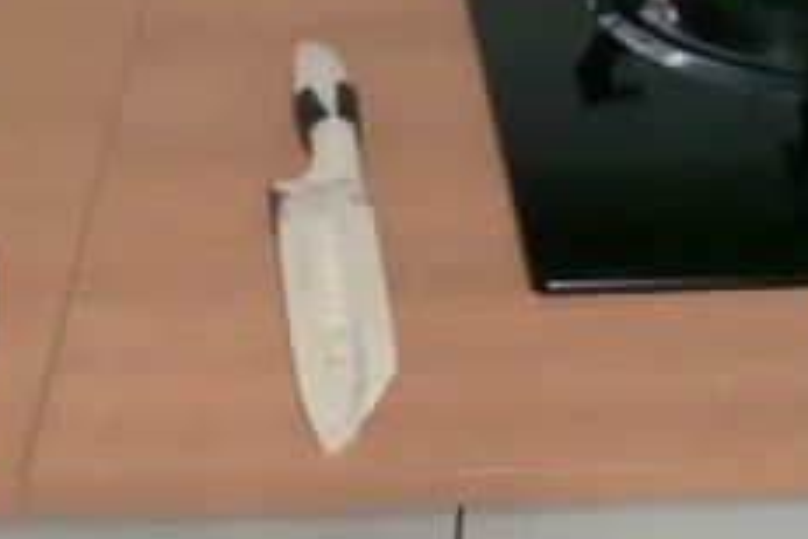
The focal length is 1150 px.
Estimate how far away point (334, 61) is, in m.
0.578
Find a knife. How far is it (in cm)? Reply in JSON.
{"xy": [330, 278], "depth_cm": 46.3}
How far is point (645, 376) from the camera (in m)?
0.439
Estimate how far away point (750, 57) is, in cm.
59.7
